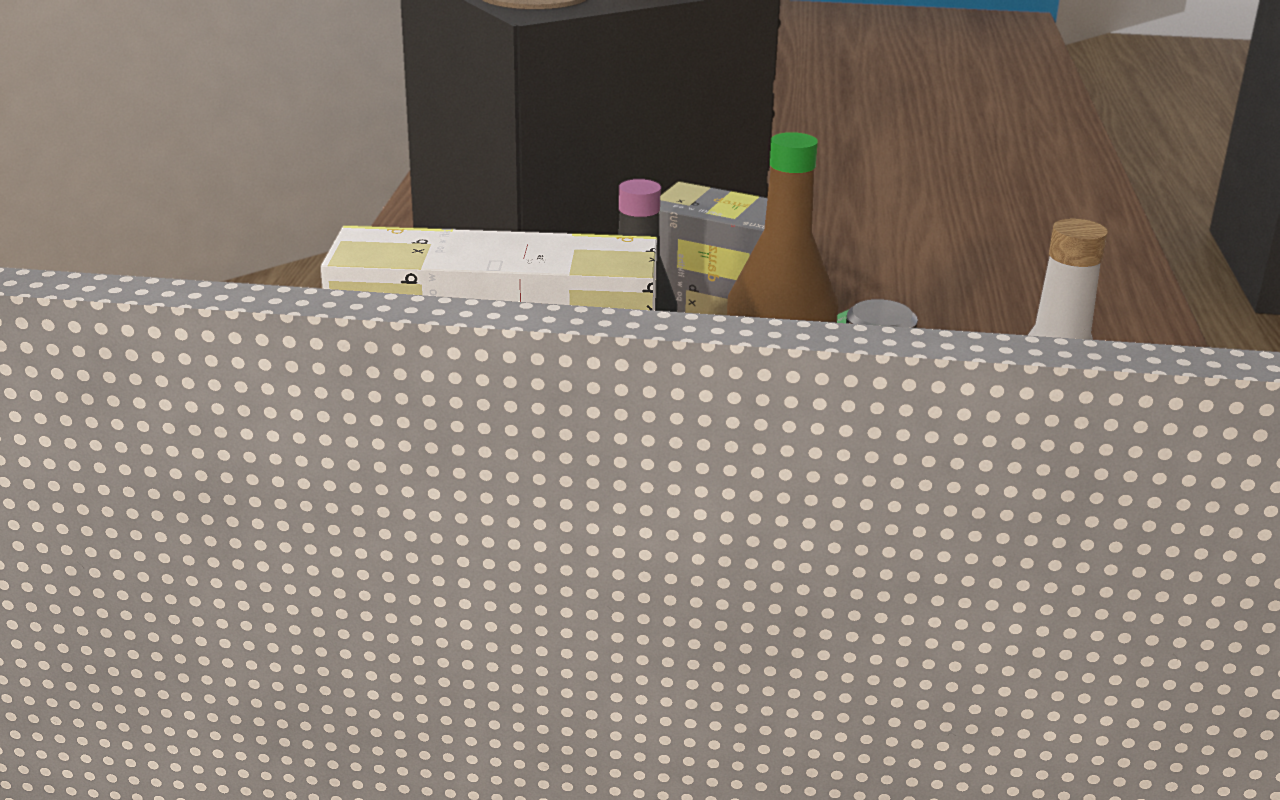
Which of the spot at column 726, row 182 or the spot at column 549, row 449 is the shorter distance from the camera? the spot at column 549, row 449
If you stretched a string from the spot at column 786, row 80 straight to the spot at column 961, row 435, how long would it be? 170 centimeters
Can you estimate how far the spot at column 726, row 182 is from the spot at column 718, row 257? 26 centimeters
